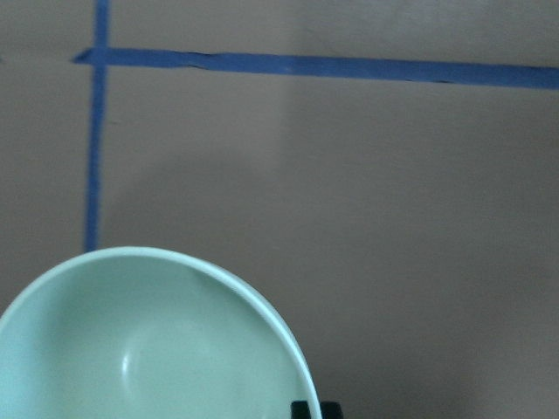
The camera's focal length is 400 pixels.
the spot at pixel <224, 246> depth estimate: 8.5 in
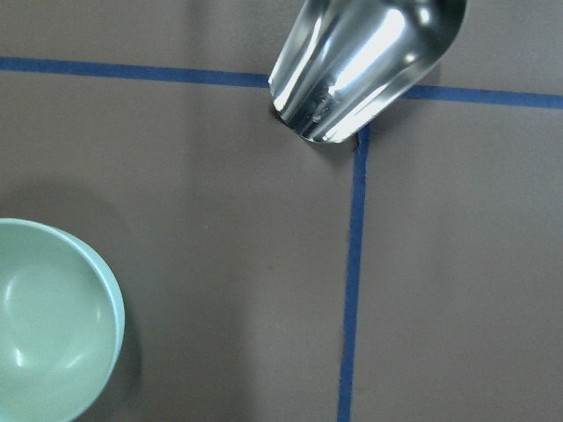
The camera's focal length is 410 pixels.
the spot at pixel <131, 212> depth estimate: 12.6 in
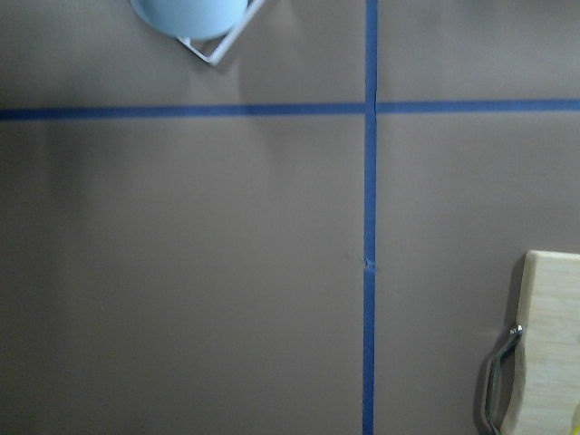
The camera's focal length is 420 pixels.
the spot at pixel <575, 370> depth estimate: 13.5 in
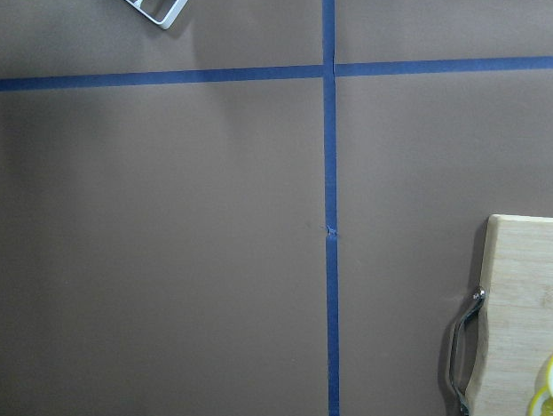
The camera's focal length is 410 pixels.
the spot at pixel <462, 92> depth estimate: 13.2 in
